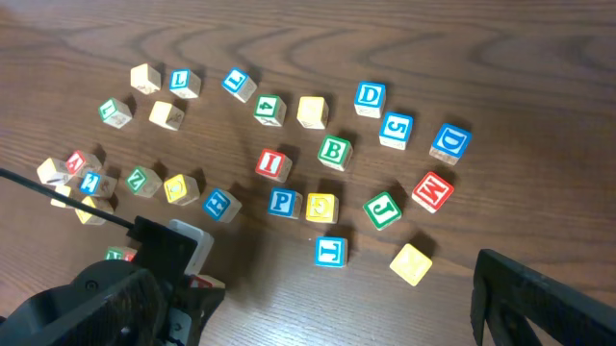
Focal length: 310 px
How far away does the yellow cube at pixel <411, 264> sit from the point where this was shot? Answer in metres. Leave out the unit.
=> 0.306
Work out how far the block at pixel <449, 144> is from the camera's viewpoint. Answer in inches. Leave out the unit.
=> 12.6
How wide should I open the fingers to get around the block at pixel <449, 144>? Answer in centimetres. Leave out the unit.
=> 3.1
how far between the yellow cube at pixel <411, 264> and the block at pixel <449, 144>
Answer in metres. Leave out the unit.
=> 0.129
